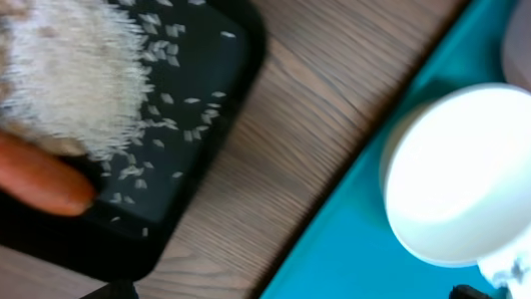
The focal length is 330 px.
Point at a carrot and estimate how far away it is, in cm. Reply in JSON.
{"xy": [13, 165], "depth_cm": 18.8}
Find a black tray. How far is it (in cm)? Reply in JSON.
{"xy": [108, 250], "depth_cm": 22.4}
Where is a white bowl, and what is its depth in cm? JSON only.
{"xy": [474, 157], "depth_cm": 24.4}
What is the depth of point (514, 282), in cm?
28.2
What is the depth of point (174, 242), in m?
0.247
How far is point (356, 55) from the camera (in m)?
0.218
